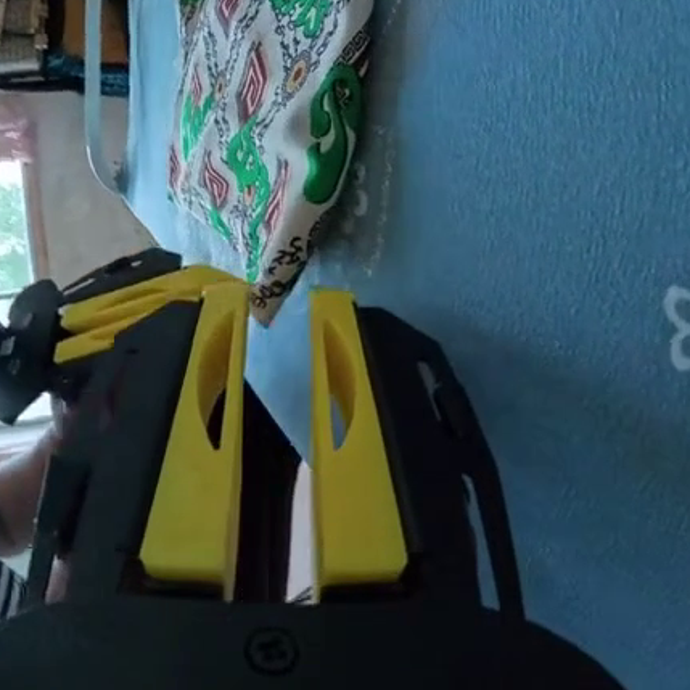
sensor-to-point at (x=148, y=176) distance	85 cm
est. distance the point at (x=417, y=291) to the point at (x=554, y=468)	10 cm
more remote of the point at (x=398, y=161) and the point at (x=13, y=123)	the point at (x=13, y=123)
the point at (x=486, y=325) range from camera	18 cm
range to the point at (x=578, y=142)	13 cm
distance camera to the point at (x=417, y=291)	21 cm
